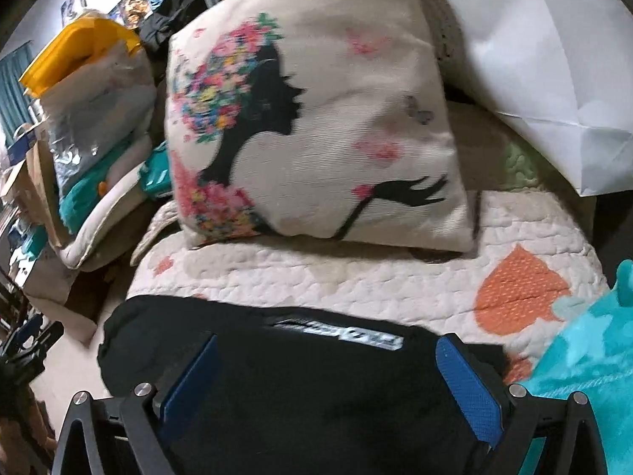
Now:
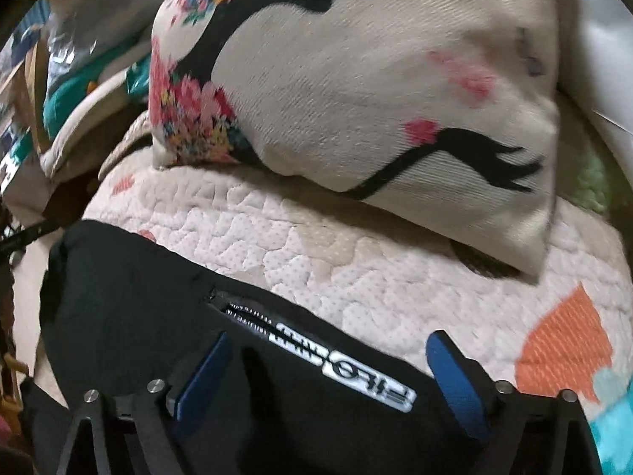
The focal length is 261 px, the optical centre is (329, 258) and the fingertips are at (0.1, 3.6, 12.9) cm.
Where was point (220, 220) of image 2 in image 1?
[256, 274]
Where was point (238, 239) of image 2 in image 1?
[271, 284]
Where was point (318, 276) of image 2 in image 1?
[328, 292]
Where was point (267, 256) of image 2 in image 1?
[293, 289]
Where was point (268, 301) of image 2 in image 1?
[300, 312]
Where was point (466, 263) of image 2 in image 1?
[421, 258]
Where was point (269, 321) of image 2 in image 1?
[302, 322]
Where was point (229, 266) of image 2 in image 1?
[270, 301]
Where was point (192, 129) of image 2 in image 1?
[222, 217]
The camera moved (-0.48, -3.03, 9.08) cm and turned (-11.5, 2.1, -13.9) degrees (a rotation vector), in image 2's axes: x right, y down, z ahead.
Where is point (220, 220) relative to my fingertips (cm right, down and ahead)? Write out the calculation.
Same point in image 1: (256, 274)
Lens distortion: too large to triangulate
Depth by eye ≈ 18.7 cm
Right of the camera ≈ -8.4 cm
Down from the camera ≈ -3.0 cm
Offset = (right, down, depth) - fingertips = (-8.4, -3.0, 18.7) - (0.1, 3.6, 12.9) = (-8.5, -6.6, 5.8) cm
Between the fingers? no
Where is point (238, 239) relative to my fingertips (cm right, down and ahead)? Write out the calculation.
Same point in image 1: (271, 284)
Lens distortion: too large to triangulate
Depth by eye ≈ 17.8 cm
Right of the camera ≈ -6.5 cm
Down from the camera ≈ -1.3 cm
Offset = (right, down, depth) - fingertips = (-6.5, -1.3, 17.8) - (0.1, 3.6, 12.9) = (-6.6, -4.9, 4.9) cm
Between the fingers? no
